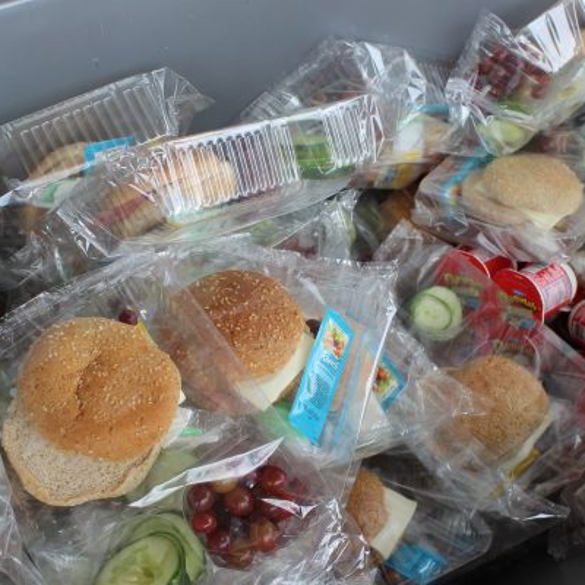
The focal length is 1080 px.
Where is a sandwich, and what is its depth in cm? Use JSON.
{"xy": [89, 411], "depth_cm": 63.5}
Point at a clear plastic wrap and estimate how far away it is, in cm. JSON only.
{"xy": [182, 452], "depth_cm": 67.5}
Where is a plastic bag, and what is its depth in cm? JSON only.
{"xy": [22, 177], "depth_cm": 79.8}
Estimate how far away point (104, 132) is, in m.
0.824
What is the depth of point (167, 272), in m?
0.760
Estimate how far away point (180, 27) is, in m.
0.819
